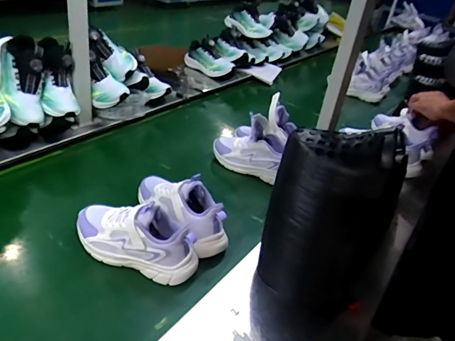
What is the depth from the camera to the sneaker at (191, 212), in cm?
77.0
